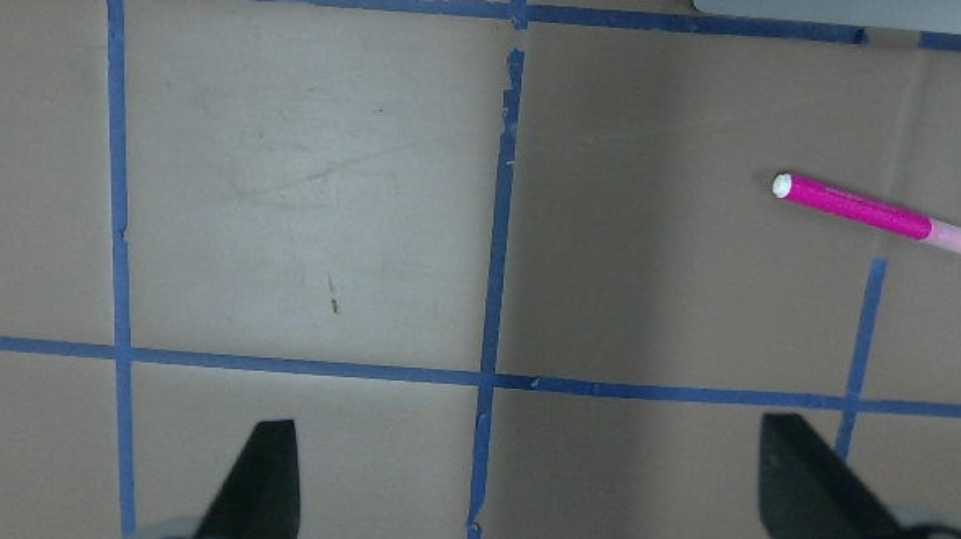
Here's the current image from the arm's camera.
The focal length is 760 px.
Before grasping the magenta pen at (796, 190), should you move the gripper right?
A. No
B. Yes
B
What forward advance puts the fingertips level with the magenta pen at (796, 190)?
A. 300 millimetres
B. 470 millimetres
A
